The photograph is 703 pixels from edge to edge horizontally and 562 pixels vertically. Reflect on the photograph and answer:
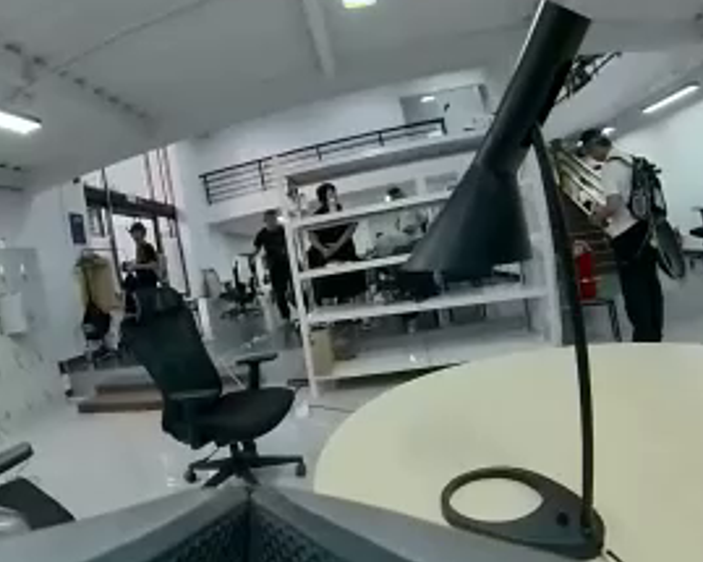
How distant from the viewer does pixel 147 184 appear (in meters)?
5.65

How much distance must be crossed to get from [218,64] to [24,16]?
1.63m

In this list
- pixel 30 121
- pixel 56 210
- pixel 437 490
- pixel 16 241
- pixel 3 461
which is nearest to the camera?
pixel 437 490

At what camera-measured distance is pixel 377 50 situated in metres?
3.52

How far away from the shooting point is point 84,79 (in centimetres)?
254.8

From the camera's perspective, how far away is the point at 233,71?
323.9cm

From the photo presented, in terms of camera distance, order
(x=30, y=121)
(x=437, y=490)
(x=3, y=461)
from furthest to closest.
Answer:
1. (x=30, y=121)
2. (x=3, y=461)
3. (x=437, y=490)

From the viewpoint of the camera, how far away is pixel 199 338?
2.10 meters

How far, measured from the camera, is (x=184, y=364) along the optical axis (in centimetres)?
188.6

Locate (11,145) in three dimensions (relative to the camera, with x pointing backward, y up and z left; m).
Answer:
(-3.055, 1.503, 3.450)

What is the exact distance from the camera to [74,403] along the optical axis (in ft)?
11.70

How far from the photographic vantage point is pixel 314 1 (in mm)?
2260

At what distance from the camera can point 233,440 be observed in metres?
1.60

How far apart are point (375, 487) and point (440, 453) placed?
14.6 cm

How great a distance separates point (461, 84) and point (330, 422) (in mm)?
7919

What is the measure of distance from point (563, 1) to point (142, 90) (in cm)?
359.0

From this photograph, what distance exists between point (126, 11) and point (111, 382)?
3.73m

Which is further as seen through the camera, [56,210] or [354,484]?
[56,210]

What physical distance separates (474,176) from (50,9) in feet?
8.94

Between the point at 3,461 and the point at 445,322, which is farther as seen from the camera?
the point at 445,322

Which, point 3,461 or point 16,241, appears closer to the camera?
point 3,461

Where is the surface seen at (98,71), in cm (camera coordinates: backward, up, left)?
(-251.9, 171.9, 192.3)

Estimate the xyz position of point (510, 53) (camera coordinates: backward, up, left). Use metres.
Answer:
(-3.507, 2.106, -1.572)
